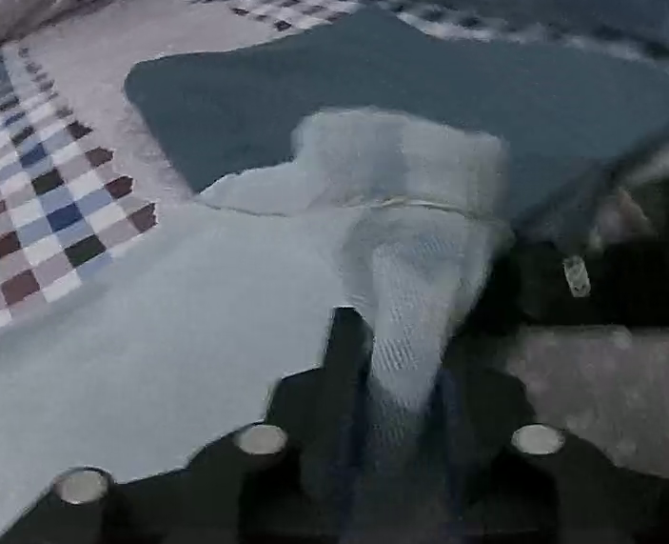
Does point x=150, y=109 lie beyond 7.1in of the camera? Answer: Yes
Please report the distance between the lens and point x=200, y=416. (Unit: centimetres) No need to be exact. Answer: 20cm
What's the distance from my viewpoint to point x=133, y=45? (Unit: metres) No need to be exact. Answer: 0.60m
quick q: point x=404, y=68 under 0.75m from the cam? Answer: Yes
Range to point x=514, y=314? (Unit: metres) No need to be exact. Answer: 0.13m
